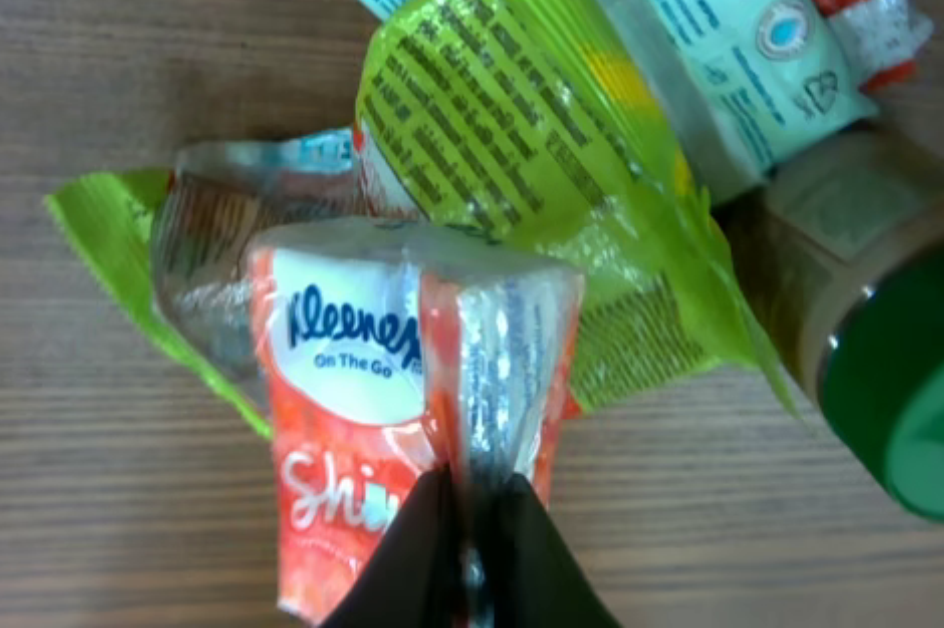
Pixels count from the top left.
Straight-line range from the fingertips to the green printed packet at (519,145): 0.063 meters.
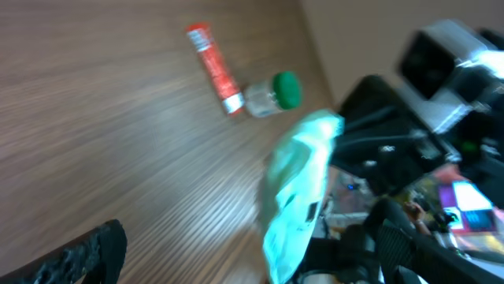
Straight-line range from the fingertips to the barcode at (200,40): 0.367 meters.
